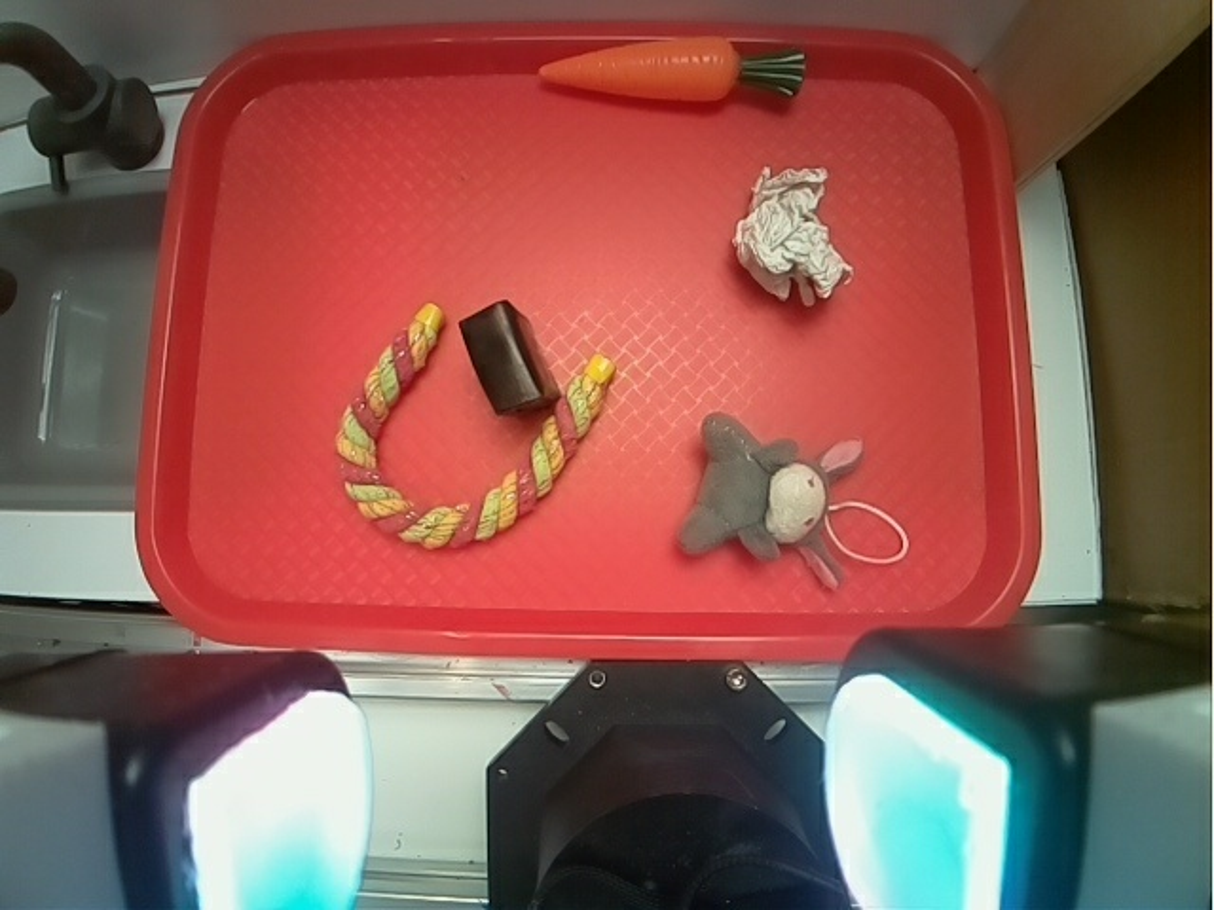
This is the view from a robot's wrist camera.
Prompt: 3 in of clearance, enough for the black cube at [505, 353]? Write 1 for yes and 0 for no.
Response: 1

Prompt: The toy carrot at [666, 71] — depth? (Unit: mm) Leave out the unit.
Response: 288

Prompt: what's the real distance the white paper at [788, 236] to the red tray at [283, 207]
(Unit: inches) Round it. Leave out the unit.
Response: 9

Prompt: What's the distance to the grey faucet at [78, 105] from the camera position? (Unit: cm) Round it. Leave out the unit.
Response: 27

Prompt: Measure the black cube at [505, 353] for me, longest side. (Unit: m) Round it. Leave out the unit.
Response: 0.04

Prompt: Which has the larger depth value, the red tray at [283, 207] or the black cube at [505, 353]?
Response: red tray

